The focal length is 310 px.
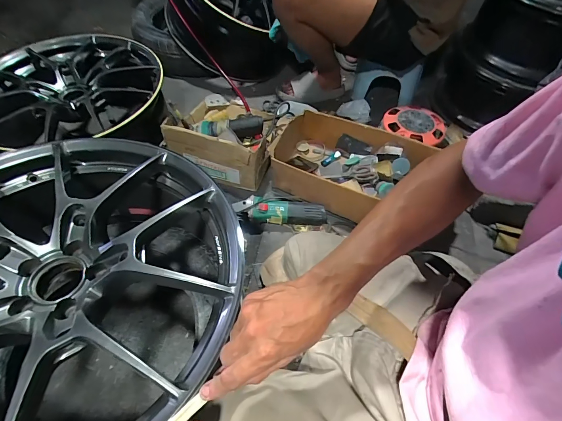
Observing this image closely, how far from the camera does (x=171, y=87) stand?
1253 millimetres

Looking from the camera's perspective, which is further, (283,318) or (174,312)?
(174,312)

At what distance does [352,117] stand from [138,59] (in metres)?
0.75

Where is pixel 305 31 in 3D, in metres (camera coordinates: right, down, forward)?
(0.069, -0.508, 0.878)

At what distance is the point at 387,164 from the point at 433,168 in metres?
0.58

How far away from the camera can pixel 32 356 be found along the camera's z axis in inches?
13.57

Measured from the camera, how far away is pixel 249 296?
1.092 ft

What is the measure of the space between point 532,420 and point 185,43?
53.10 inches

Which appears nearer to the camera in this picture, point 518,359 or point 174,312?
point 518,359

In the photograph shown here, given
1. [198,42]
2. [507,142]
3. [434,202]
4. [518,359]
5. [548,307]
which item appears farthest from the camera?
[198,42]

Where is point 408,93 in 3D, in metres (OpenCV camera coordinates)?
(0.457, -0.419, 1.113)

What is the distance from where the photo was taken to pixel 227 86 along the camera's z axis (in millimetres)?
1279

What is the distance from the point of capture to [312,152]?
1043mm

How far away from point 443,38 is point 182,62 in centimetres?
95.4

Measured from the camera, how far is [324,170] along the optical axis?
993mm

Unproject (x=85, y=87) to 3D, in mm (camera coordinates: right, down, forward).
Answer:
(-584, -367, 924)

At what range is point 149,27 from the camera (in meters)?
1.29

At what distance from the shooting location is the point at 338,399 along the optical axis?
1.291 ft

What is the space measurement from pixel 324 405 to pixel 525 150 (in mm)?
362

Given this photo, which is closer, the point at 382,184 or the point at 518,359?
the point at 518,359

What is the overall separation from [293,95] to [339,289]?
1043 millimetres

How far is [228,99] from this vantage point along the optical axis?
1230 mm

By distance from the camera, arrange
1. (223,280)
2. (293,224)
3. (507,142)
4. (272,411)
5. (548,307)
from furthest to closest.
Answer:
(293,224) > (223,280) > (272,411) > (507,142) > (548,307)
